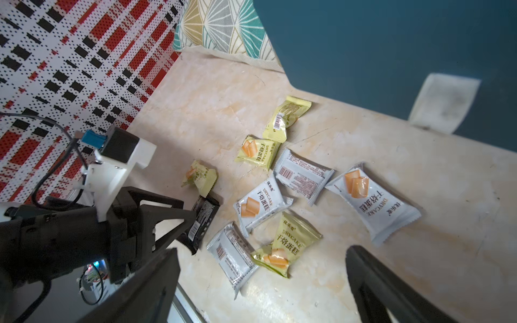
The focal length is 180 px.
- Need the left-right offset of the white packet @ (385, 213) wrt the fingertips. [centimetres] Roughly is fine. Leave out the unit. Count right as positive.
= +14
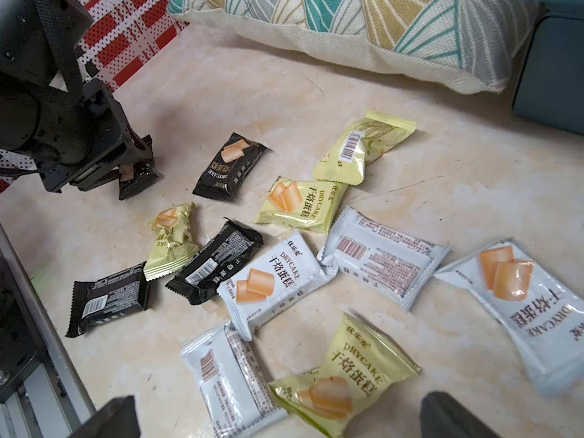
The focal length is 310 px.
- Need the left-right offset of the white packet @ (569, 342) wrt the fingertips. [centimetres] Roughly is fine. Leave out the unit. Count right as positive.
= +15
